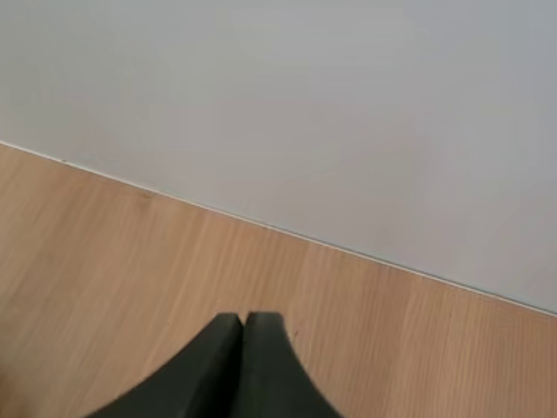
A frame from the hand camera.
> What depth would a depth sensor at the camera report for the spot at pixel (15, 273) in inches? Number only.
16.3
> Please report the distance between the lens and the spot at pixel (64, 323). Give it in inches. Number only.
15.7
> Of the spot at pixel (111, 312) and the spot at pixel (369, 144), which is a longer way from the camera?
spot at pixel (111, 312)
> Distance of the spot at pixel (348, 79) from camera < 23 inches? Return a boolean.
true
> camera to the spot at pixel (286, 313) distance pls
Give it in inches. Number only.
16.3
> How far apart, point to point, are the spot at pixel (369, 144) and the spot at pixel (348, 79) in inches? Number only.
2.0
